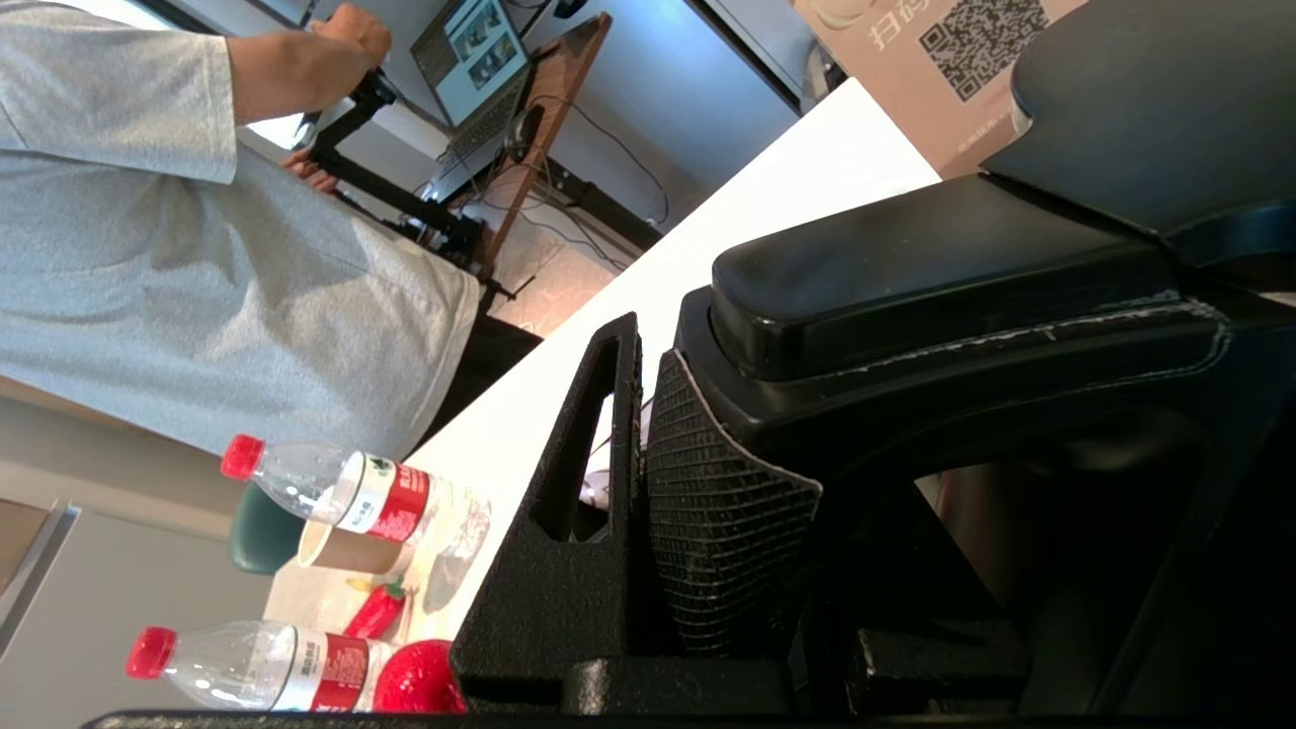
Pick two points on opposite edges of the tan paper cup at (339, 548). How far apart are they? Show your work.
Actual size ≈ 11.1 cm
Edge pixels: (300, 542), (409, 560)
Size in pixels = sqrt((409 - 300)^2 + (560 - 542)^2) = 110 px
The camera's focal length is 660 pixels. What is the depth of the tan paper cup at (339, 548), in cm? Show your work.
Distance from the camera = focal length * actual size / size in pixels = 660 * 11.1 / 110 = 66.6 cm
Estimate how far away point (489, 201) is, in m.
1.133
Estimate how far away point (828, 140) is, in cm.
44.9
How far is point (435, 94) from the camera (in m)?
1.424
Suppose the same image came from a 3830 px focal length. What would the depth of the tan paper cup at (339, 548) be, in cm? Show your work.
Distance from the camera = focal length * actual size / size in pixels = 3830 * 11.1 / 110 = 386.5 cm
